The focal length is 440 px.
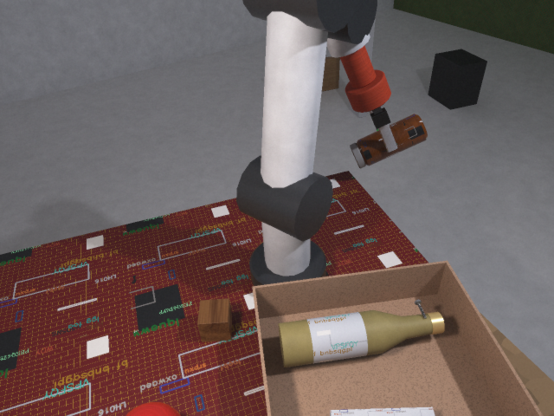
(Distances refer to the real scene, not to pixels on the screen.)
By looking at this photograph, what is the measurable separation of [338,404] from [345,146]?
2.049 metres

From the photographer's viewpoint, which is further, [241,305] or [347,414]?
[241,305]

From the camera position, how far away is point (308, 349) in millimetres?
592

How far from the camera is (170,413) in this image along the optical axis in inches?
20.27

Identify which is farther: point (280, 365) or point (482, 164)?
point (482, 164)

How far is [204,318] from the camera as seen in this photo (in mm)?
647

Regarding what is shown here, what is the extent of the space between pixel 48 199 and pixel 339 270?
76.43 inches

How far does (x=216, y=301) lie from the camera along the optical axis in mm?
671

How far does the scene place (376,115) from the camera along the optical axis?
831 mm

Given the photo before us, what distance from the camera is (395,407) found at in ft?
1.878

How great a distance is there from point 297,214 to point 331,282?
13.3cm

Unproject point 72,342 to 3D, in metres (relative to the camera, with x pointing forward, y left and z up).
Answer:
(0.678, 0.314, -0.207)

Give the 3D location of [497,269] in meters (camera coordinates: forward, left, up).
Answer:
(1.731, -0.864, -0.239)

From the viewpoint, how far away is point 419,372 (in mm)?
610

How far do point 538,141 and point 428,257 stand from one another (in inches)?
47.62

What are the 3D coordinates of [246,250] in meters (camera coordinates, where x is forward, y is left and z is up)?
(0.821, 0.057, -0.078)

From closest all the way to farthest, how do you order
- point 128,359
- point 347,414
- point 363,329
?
point 347,414
point 363,329
point 128,359

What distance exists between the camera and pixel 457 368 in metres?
0.611

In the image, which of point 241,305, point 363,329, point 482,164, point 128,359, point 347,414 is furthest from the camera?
point 482,164

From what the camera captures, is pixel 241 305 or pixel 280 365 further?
pixel 241 305

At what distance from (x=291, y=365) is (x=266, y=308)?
0.345 ft

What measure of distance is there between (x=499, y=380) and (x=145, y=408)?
0.437m

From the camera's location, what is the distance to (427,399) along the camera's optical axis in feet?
1.902
